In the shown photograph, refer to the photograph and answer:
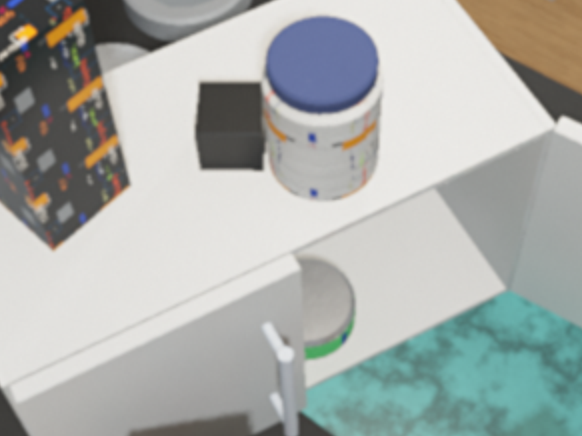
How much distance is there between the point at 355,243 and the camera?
109.1 cm

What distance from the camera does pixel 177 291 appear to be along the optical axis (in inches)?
31.48

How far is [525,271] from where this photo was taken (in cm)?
102.7

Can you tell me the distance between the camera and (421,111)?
0.870m

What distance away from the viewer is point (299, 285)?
825 millimetres

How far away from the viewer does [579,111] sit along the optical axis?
116.9 cm

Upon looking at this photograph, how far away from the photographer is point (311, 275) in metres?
1.035

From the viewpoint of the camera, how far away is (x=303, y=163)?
0.789 meters

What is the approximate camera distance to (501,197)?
0.985 meters

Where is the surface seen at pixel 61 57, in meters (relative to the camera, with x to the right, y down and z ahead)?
(-0.134, -0.094, 0.693)
